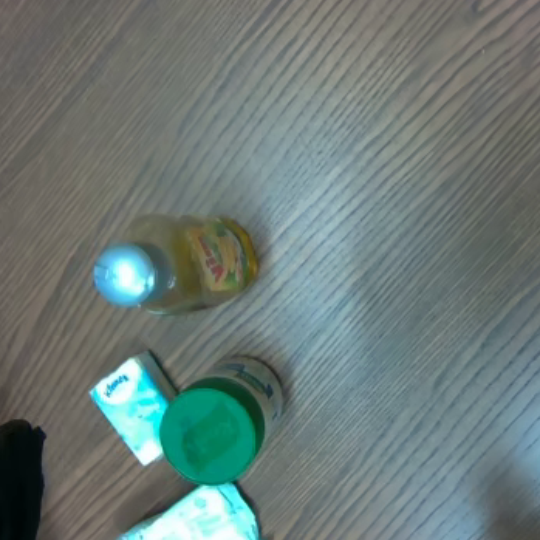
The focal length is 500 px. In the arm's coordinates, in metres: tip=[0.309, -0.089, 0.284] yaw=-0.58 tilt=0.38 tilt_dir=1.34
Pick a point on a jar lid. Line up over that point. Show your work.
Jar lid: at (209, 432)
Spot straight below the gripper: (360, 283)
Error right in the picture ~ -0.093 m
Error up in the picture ~ -0.090 m
Picture right, in the arm's axes = (cos(yaw), sin(yaw)) = (cos(-0.58), sin(-0.58)) = (0.836, -0.548)
Picture up, in the arm's axes = (-sin(yaw), cos(yaw)) = (0.548, 0.836)
Move = error right * picture right + error up * picture up = -0.093 * (0.836, -0.548) + (-0.090) * (0.548, 0.836) = (-0.127, -0.024) m
Target = tip + move = (0.309, -0.089) + (-0.127, -0.024) = (0.182, -0.113) m
Distance to move = sqrt((-0.127)**2 + (-0.024)**2) = 0.129 m
Already lined up (within 0.02 m)? 0.129 >= 0.02, so no
